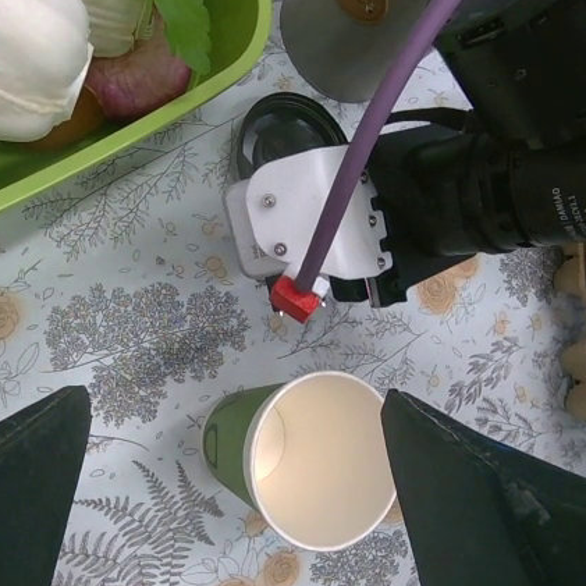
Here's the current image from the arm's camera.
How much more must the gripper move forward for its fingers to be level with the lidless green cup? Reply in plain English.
9.3 cm forward.

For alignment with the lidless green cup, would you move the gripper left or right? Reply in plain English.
My answer: right.

